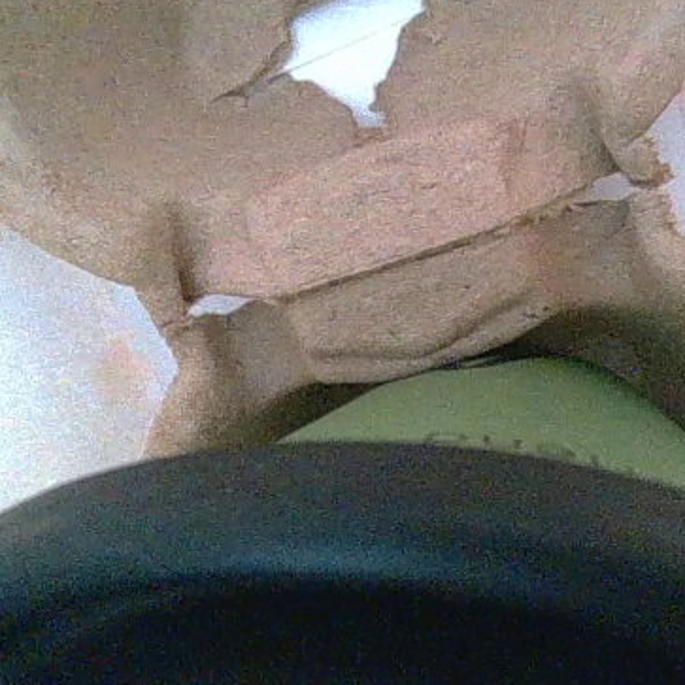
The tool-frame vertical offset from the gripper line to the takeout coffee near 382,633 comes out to three centimetres up.
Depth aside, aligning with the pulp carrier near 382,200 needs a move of one centimetre left and five centimetres up.
